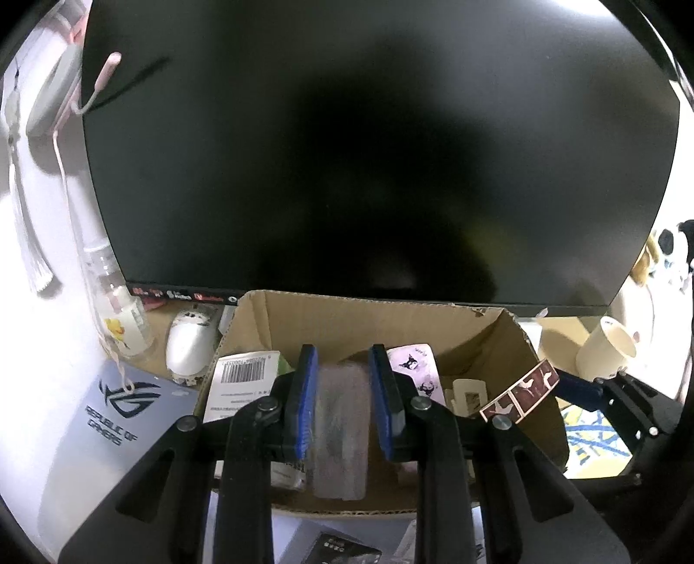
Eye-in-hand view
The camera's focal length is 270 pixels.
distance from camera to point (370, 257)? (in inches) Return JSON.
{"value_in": 7.6}

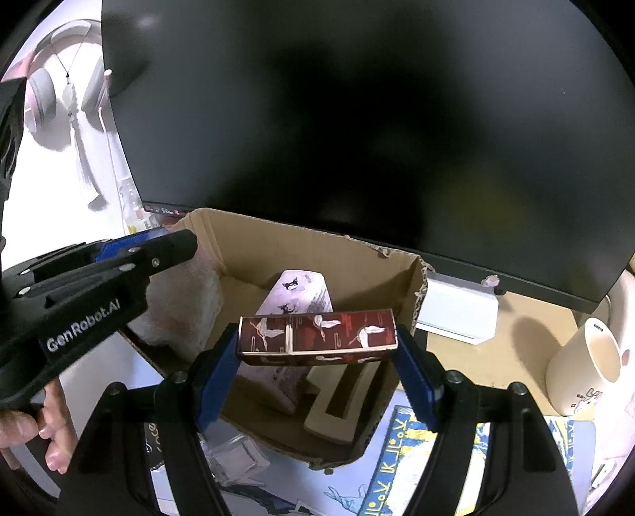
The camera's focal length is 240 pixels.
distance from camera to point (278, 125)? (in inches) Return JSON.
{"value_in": 6.2}

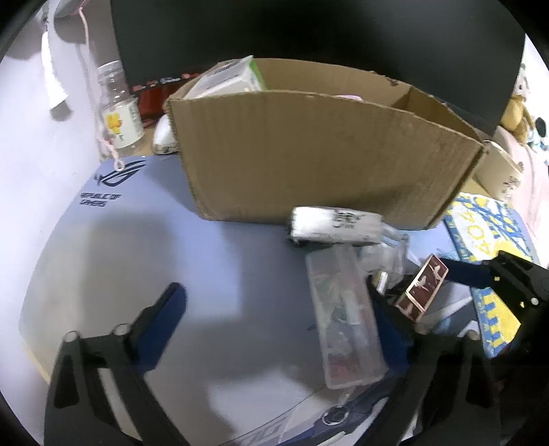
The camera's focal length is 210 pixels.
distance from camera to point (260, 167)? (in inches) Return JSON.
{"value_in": 4.8}

